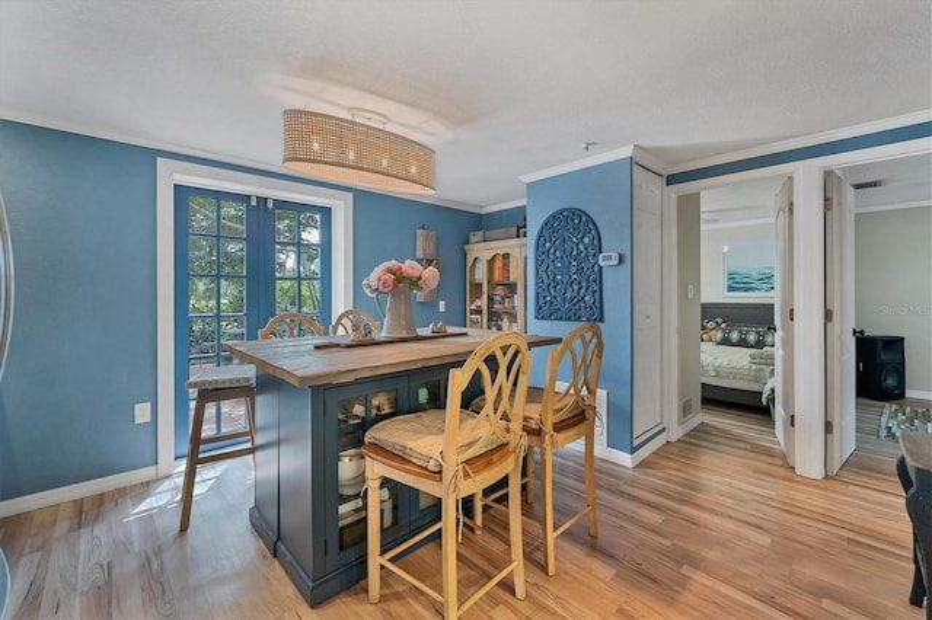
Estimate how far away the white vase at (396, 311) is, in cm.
230.5
